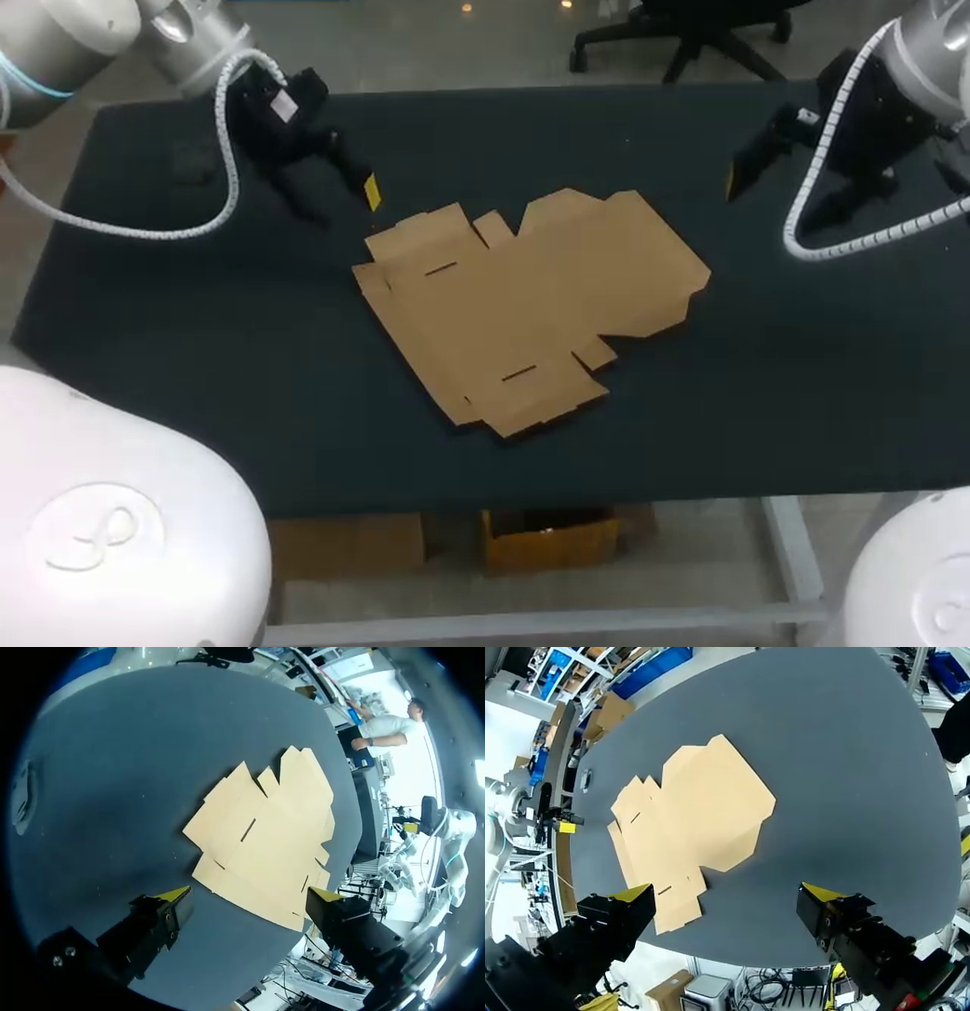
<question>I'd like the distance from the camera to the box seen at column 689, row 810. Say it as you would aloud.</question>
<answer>Thirty-eight centimetres</answer>
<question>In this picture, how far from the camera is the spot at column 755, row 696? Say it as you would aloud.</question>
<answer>Thirty-four centimetres</answer>
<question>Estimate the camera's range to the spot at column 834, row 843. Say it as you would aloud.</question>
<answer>Twenty-six centimetres</answer>
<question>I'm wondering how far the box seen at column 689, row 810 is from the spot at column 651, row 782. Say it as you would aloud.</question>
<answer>Fourteen centimetres</answer>
